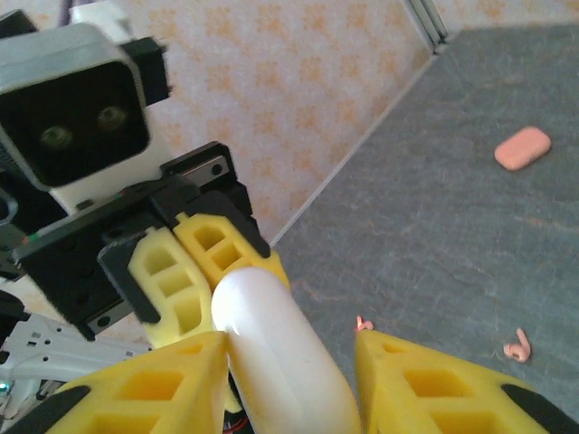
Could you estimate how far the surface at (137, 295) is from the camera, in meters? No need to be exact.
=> Around 0.12 meters.
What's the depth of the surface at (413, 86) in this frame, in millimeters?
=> Around 718 millimeters.
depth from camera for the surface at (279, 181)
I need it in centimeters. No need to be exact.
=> Around 79 centimeters.
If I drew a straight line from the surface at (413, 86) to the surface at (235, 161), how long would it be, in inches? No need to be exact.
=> Around 16 inches.
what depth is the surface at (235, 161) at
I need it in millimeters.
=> Around 735 millimeters.
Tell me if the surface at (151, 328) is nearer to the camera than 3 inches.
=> No.
